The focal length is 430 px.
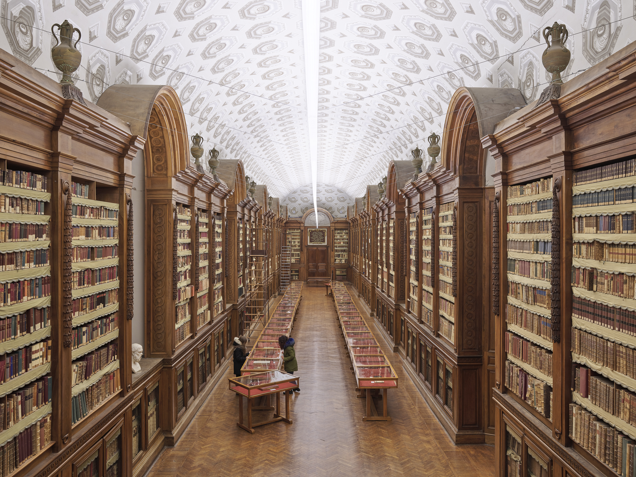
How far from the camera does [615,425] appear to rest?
3047 mm

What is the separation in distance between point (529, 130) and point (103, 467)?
5.39 meters

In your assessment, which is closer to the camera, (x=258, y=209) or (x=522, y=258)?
(x=522, y=258)

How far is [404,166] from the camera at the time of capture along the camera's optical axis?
1138 cm

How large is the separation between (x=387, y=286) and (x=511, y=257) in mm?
9008

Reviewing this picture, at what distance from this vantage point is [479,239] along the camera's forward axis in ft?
21.4

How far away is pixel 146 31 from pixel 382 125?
8.50 meters

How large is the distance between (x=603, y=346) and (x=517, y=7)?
162 inches

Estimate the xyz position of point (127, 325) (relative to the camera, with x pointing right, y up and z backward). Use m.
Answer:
(-2.23, -1.02, -5.05)

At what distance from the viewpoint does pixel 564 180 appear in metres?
3.60

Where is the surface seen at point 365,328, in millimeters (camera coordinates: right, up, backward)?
(1214, -2302, -11070)

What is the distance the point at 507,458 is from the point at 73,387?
458 centimetres

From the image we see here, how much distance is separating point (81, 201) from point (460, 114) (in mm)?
5064

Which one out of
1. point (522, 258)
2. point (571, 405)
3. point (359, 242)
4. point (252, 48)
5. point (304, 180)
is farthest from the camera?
point (304, 180)

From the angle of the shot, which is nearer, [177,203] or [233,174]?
[177,203]

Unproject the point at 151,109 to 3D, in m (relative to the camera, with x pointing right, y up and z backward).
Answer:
(-2.00, 1.55, -5.18)

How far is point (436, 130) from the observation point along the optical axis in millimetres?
10039

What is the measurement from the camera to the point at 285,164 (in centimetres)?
2116

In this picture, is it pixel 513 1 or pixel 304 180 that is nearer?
pixel 513 1

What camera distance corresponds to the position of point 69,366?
378 centimetres

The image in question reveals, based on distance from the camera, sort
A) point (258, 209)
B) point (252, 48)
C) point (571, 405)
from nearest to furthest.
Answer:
1. point (571, 405)
2. point (252, 48)
3. point (258, 209)

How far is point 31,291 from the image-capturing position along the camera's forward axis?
3.38 meters

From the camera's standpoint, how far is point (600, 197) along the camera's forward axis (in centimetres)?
327
